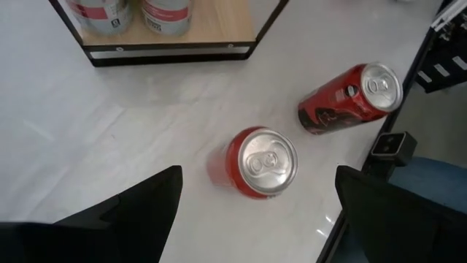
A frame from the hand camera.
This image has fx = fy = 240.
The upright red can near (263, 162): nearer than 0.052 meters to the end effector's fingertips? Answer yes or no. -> No
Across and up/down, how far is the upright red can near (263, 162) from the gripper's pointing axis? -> 0.012 meters right / 0.031 meters down
